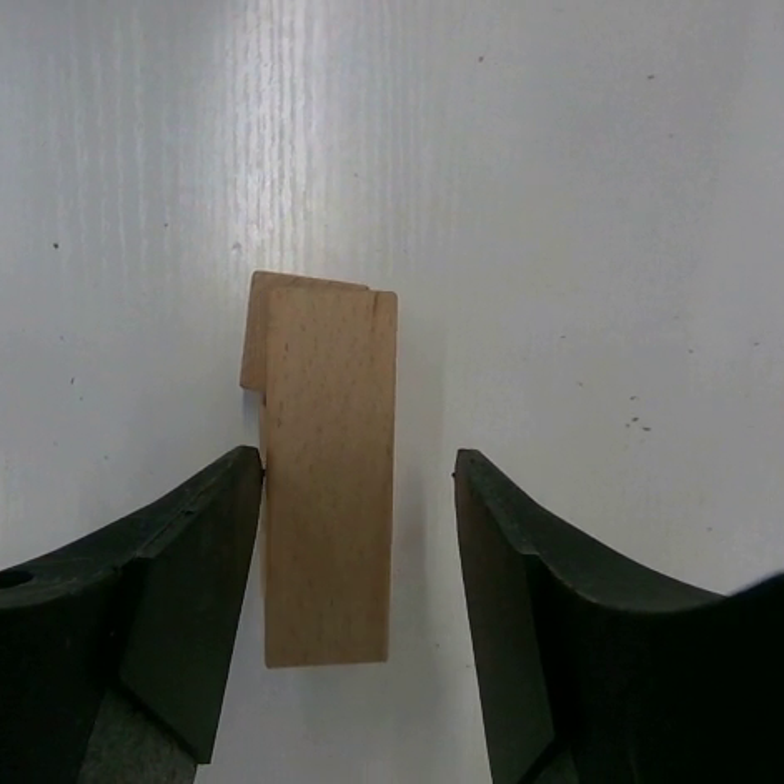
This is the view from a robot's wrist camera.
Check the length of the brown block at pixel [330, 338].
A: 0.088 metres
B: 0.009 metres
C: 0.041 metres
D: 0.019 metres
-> A
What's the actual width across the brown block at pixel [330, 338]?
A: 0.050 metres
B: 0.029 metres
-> B
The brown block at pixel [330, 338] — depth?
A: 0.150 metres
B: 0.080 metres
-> A
